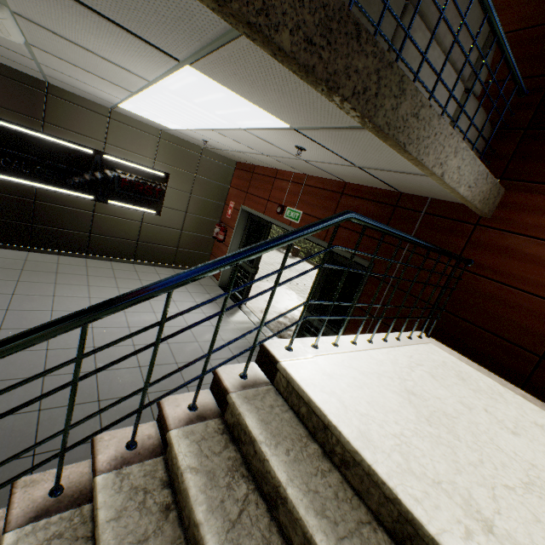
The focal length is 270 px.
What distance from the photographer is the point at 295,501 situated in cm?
108

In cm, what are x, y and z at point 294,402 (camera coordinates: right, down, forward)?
(12, 74, 155)

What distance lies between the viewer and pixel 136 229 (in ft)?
22.0

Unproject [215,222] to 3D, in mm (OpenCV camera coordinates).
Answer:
(-1617, -1423, 7781)

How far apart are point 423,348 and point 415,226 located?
5.20 feet

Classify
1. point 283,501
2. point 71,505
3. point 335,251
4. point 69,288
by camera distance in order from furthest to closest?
point 69,288 → point 335,251 → point 71,505 → point 283,501

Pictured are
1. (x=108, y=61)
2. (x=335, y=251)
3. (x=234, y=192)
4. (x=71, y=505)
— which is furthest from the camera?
(x=234, y=192)

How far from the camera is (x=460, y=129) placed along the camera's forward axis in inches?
95.3

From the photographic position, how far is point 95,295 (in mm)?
4988

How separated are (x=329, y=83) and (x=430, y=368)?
90.0 inches

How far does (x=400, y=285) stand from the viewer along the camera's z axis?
3564 millimetres

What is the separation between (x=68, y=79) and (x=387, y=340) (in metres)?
5.47

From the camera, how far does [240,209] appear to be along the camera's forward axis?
6.97 m

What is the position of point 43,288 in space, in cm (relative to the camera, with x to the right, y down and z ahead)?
(-392, 27, 468)

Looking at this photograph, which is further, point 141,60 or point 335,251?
point 335,251

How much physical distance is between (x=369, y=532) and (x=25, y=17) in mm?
3738

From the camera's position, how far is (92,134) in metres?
5.57

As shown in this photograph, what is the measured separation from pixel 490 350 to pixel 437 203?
5.71 ft

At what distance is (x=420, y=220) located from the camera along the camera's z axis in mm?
3441

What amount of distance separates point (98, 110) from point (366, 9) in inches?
231

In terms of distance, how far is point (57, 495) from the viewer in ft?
4.17

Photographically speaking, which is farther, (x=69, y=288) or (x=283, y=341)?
(x=69, y=288)

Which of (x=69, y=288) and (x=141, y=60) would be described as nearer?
(x=141, y=60)
